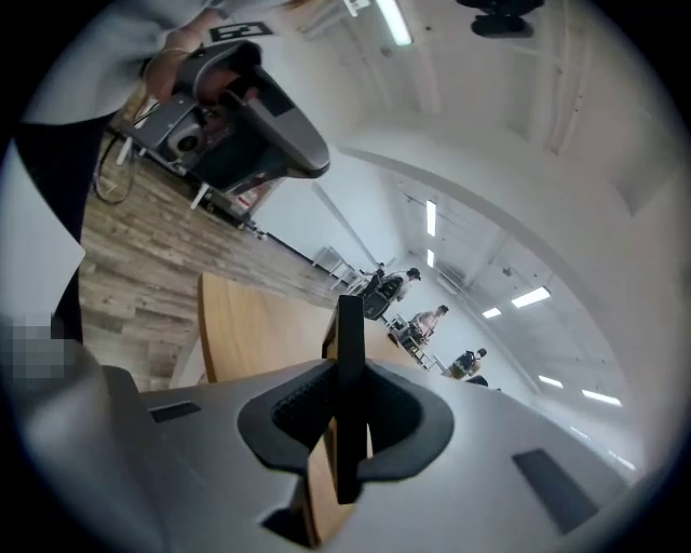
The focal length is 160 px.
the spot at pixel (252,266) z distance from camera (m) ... 1.85
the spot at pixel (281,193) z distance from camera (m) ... 2.67
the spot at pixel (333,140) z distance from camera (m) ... 2.45
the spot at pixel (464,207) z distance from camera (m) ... 2.88
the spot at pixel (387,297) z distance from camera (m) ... 2.71
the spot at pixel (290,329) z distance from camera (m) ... 0.32
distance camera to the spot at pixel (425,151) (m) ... 1.59
